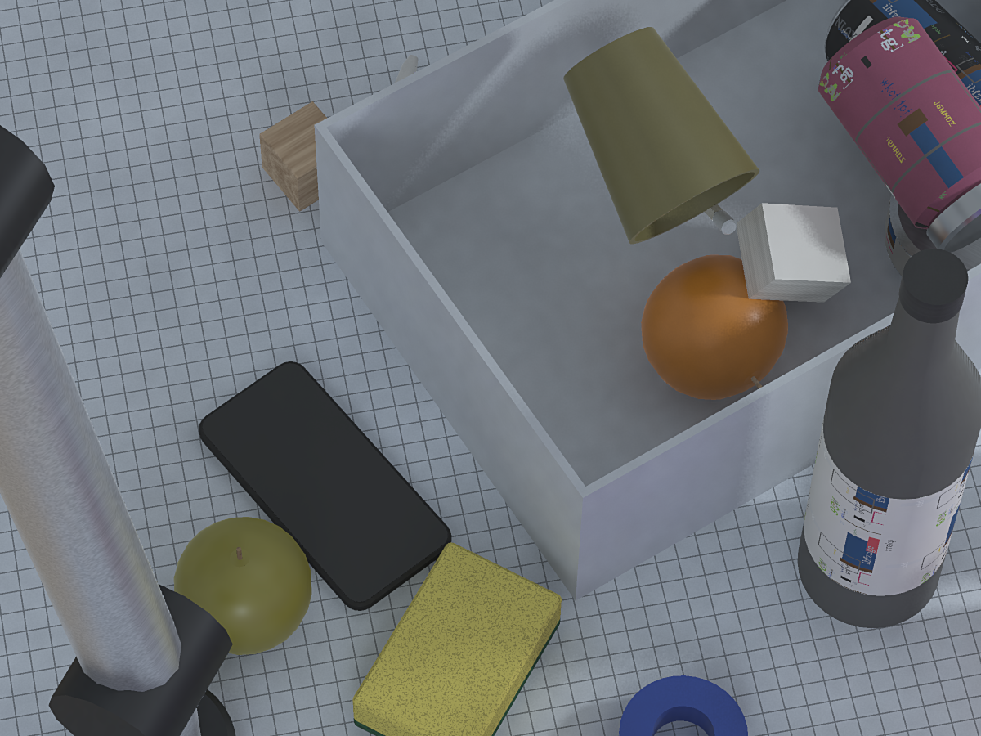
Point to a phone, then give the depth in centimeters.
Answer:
(325, 485), 194.0 centimeters

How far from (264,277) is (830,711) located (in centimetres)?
39.8

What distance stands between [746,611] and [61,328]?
407 mm

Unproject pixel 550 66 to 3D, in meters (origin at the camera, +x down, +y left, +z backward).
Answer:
(-0.166, -0.033, -2.003)

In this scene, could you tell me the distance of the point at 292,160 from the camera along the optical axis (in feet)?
6.579

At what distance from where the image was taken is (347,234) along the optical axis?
1966 millimetres

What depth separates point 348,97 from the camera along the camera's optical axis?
2069 millimetres

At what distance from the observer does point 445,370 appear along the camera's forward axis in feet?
6.311

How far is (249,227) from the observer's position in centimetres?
202.7

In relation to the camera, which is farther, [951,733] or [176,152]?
[176,152]

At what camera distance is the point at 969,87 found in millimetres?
1951

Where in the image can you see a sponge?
(458,651)

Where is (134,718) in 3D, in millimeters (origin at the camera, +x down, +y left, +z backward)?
(166, 169, -1721)

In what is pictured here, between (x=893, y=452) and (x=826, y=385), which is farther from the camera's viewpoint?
(x=826, y=385)

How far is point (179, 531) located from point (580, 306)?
25.6cm

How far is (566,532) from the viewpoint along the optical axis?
1869 millimetres

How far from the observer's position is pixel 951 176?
74.06 inches

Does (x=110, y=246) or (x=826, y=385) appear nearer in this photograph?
(x=826, y=385)

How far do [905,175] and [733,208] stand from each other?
160 mm
